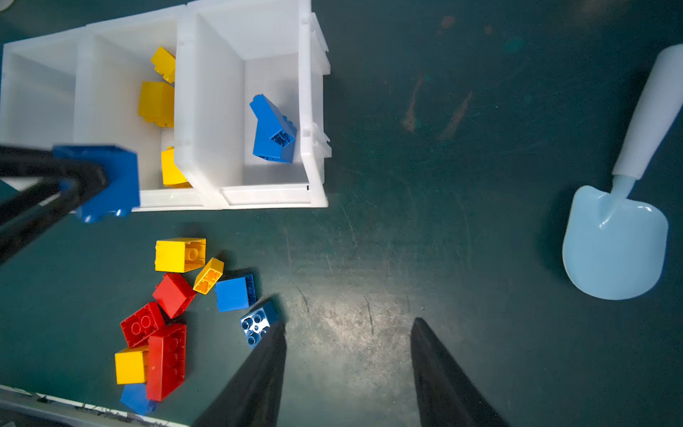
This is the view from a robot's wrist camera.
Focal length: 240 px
(1) Robot self-check: advance 51 mm in gripper direction; still short of the studs-up blue brick seen at x=257, y=322?
Solution: Yes.
(2) Quick one: lateral offset from the jaws to the studs-up blue brick seen at x=257, y=322? Give it in millimeters. Use signs: + is right.
Solution: -89
(3) Am I to the right of the pale blue shovel, meaning I should slide left?
Solution: No.
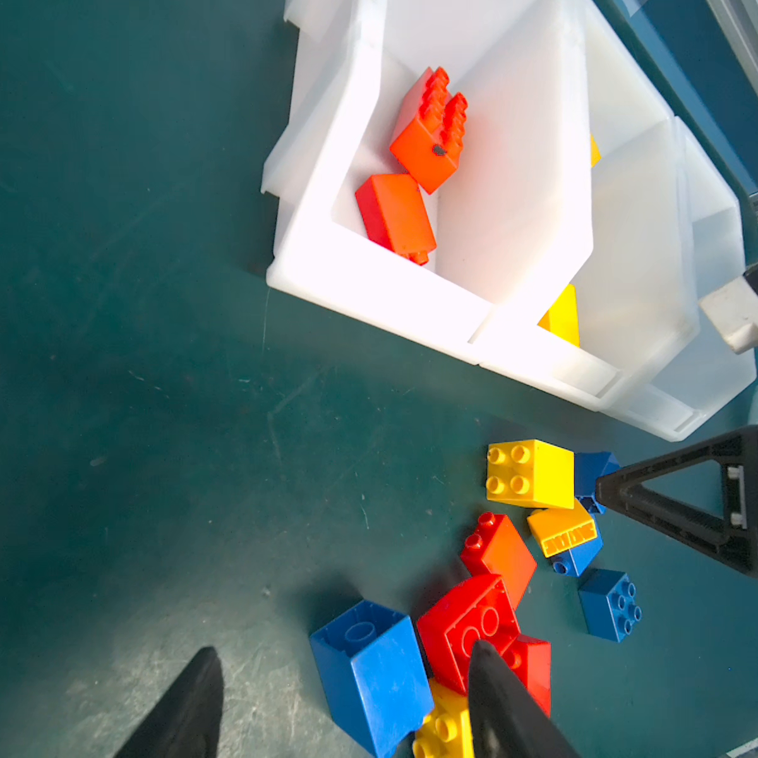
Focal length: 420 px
(4) Robot self-check: advance 200 mm in gripper direction; still short of the blue brick seen at x=572, y=561?
Solution: No.
(5) Quick one: lateral offset from the jaws to the blue lego seen at x=366, y=649? Give it in millimeters. Count right as positive.
Solution: 10
(6) Am I to the right of the red oblong plastic brick seen at x=496, y=551, meaning I should slide left?
Solution: No.
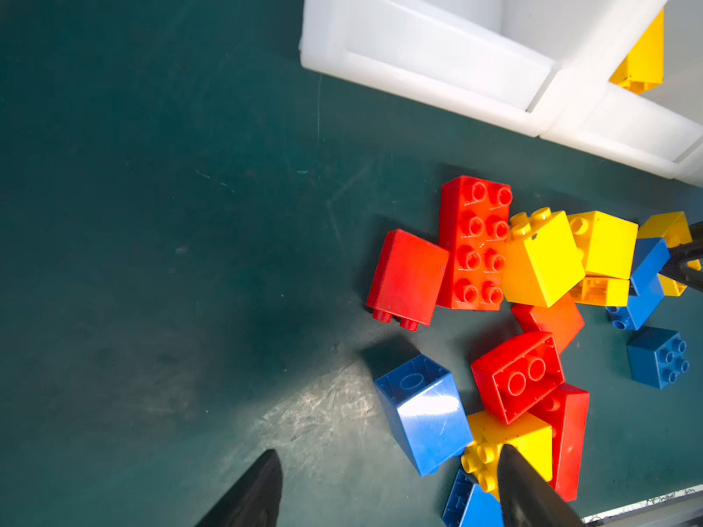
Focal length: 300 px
(7) Robot self-check: advance 40 mm in gripper direction; still short of the yellow lego seen at x=543, y=269?
Solution: Yes.
(8) Quick one: lateral offset from the jaws to the blue lego seen at x=417, y=390? Give it in millimeters. Use signs: + is right.
Solution: 15
(9) Am I to the right of the yellow lego seen at x=543, y=269, meaning I should slide left?
Solution: No.
